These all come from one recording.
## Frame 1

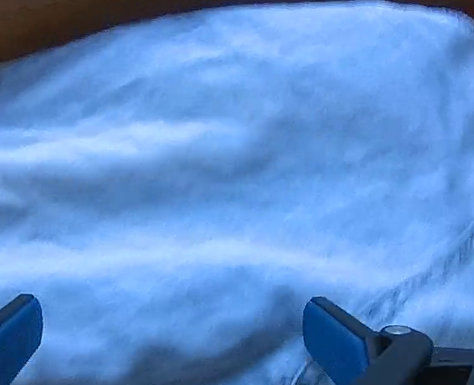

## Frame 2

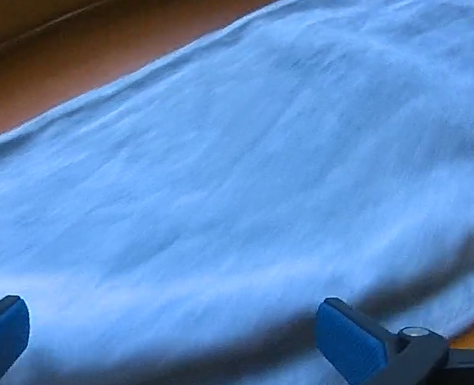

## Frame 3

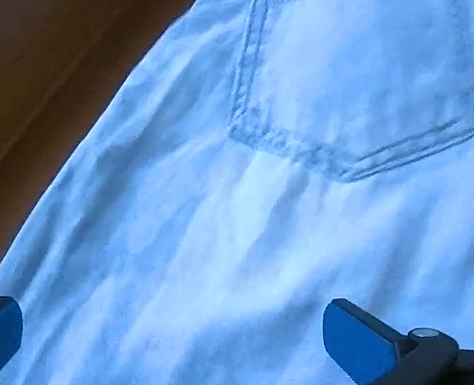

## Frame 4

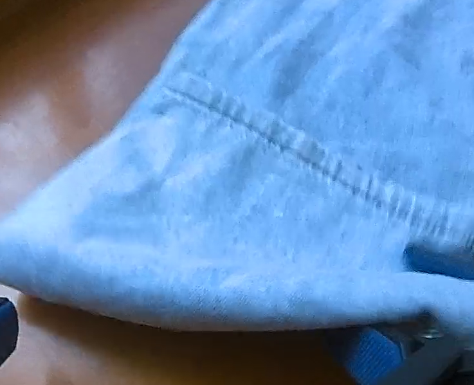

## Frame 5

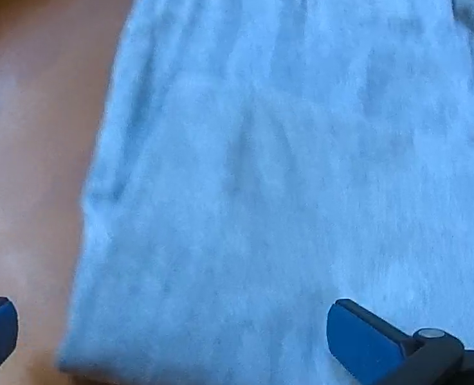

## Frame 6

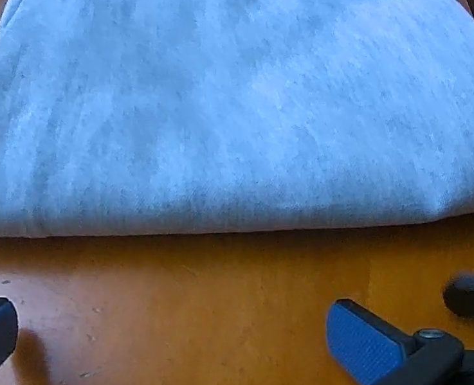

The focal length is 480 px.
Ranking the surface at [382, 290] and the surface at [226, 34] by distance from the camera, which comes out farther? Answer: Seen from the camera, of the surface at [382, 290] and the surface at [226, 34] the further one is the surface at [226, 34].
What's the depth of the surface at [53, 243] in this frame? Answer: The surface at [53, 243] is at a depth of 15.9 centimetres.
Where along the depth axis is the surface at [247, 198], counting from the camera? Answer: The scene depth at the surface at [247, 198] is 15.2 centimetres.
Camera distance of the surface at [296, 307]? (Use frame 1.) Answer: The surface at [296, 307] lies at roughly 17.0 centimetres from the camera.
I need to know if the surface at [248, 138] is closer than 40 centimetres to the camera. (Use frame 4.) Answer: Yes
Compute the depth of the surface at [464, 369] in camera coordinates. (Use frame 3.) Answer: Measured from the camera, the surface at [464, 369] is 8.9 centimetres away.
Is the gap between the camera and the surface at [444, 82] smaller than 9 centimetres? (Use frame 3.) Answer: No
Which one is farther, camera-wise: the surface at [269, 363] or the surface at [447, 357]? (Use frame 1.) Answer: Of the surface at [269, 363] and the surface at [447, 357], the one farther from the camera is the surface at [269, 363].
